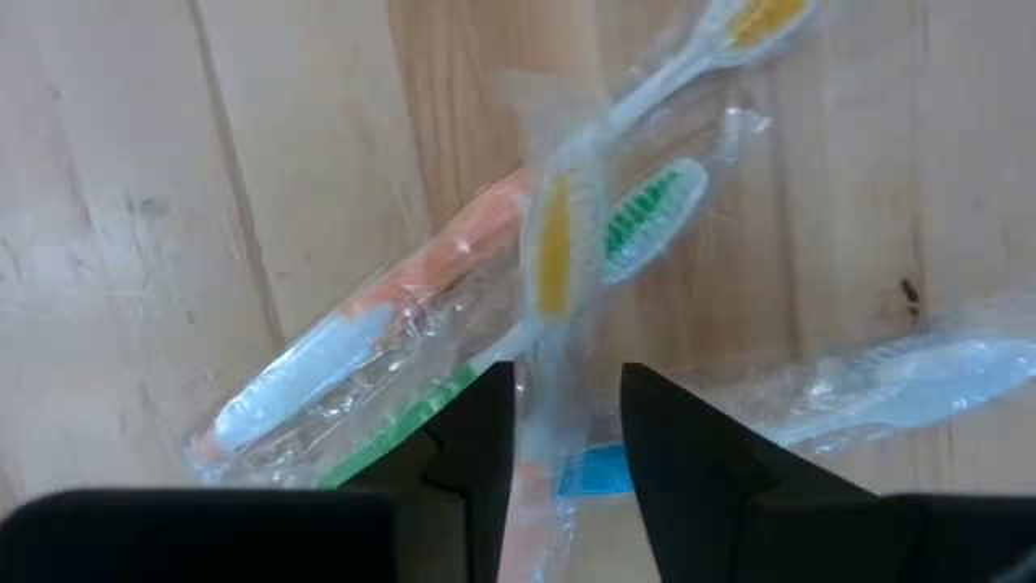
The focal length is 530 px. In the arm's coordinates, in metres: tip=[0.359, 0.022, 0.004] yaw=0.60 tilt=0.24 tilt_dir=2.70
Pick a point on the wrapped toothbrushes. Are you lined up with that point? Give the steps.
Wrapped toothbrushes: at (551, 277)
Where the gripper would land: (570, 366)
Gap right in the image ≈ -0.005 m
Gap up in the image ≈ 0.021 m
Image right, in the arm's axes = (cos(yaw), sin(yaw)) = (cos(0.60), sin(0.60)) = (0.825, 0.565)
Image up, in the arm's axes = (-sin(yaw), cos(yaw)) = (-0.565, 0.825)
Move = gap right × image right + gap up × image up = -0.005 × (0.825, 0.565) + 0.021 × (-0.565, 0.825) = (-0.016, 0.015) m
New position = tip + move = (0.359, 0.022) + (-0.016, 0.015) = (0.343, 0.037) m
Length of the move = √((-0.016)² + 0.015²) = 0.022 m
Lined up (within 0.02 m)? 0.022 ≥ 0.02, so no
